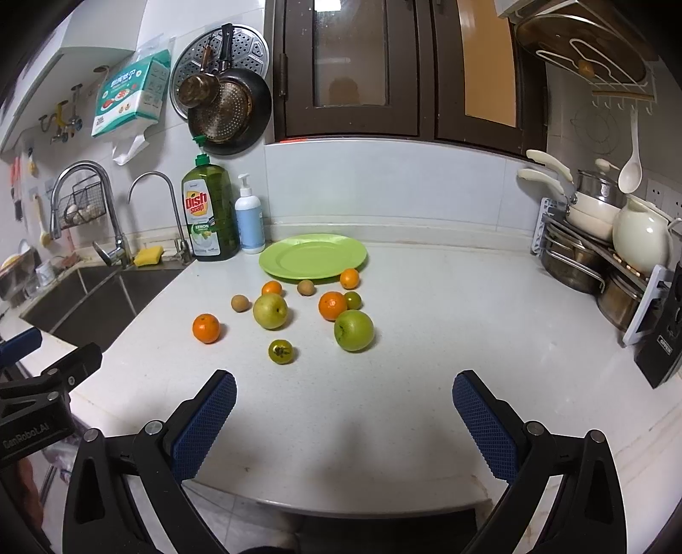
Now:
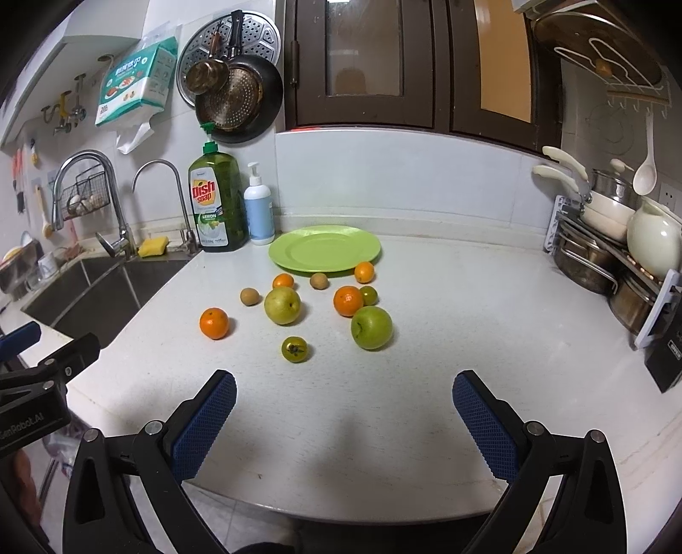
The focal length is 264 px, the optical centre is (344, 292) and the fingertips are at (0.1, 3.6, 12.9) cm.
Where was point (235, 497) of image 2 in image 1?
[237, 492]
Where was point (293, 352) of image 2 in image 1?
[279, 354]
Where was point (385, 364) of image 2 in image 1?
[368, 365]
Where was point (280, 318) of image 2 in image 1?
[268, 323]
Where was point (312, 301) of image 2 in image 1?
[299, 307]
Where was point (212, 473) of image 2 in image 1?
[213, 472]
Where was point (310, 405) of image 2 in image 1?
[298, 403]
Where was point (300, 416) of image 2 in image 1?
[288, 414]
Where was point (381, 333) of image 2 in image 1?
[363, 336]
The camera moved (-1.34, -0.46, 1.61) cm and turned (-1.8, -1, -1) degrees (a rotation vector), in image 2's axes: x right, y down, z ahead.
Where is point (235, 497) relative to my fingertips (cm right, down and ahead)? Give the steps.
Same point in image 1: (237, 492)
Lens distortion: too large to triangulate
Depth by eye ~ 15.6 cm
Right of the camera ~ -9.1 cm
Down from the camera ~ 17.0 cm
Offset = (right, down, depth) - fingertips = (-9.1, 17.0, 15.6) - (0.1, 3.6, 12.9) = (-9.2, 13.4, 2.7) cm
If I closed now, would that point be between the fingertips? no
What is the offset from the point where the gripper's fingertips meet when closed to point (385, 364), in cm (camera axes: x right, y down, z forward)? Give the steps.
Same point in image 1: (368, 365)
Lens distortion: small
Without the rotation = (368, 365) rotated by (1.8, 1, 1) degrees = (371, 357)
Shift in x = 371 - 385 = -14 px
Pixels from centre = 371 - 344 = 27 px
Depth = (focal length * move right - pixels from centre * move ahead) / shift = (264 * (-1.34) - 27 * 1.61) / (-14) = (-353.76 - 43.47) / (-14) = -397.23 / (-14) = 28.4 cm
Right of the camera ~ 4.7 cm
Down from the camera ~ 8.0 cm
Offset = (right, down, depth) - fingertips = (4.7, 8.0, 28.4) - (0.1, 3.6, 12.9) = (4.6, 4.4, 15.5) cm
If I closed now, would that point be between the fingertips? no
